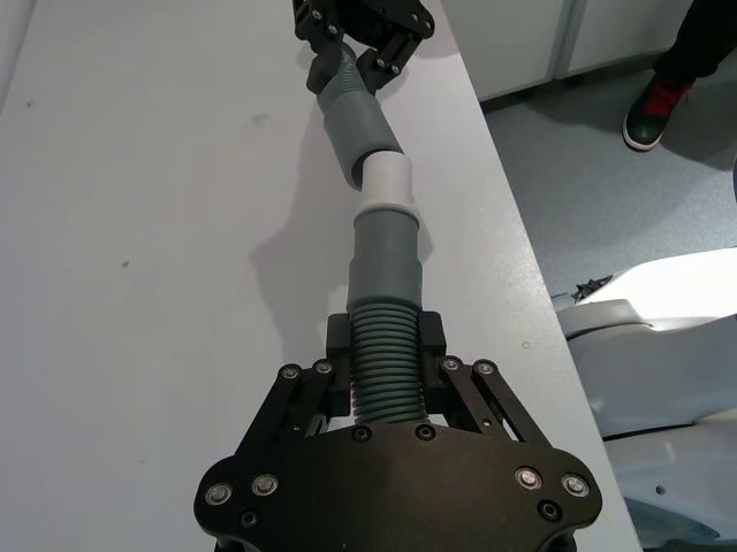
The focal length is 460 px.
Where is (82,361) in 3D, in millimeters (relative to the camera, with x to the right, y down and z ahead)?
(-198, 59, 312)

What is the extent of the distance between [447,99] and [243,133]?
0.18 meters

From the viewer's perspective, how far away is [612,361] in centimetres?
43.7

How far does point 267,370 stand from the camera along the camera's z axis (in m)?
0.30

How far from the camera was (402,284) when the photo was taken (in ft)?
0.56

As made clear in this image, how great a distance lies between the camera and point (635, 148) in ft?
4.01

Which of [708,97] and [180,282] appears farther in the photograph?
[708,97]

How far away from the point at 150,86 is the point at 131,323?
25.3 cm

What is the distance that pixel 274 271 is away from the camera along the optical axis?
0.34 metres

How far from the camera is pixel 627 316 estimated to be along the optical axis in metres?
0.49

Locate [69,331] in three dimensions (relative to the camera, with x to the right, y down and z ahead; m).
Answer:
(-0.214, 0.039, 0.323)

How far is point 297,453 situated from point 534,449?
6.0 centimetres

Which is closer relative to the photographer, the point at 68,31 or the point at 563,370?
the point at 563,370

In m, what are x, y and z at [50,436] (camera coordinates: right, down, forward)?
(-0.204, 0.102, 0.289)

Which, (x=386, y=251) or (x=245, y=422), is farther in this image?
(x=245, y=422)

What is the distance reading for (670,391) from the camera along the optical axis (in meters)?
0.40

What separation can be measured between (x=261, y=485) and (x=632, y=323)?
1.621 feet

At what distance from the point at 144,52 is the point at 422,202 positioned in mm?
344

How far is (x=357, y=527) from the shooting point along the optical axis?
96 millimetres

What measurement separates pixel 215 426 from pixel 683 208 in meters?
1.27

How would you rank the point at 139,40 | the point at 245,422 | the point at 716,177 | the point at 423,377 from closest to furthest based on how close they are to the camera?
1. the point at 423,377
2. the point at 245,422
3. the point at 139,40
4. the point at 716,177

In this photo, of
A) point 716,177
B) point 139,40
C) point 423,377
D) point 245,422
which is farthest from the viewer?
point 716,177

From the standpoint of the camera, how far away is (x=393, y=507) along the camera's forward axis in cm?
10.0
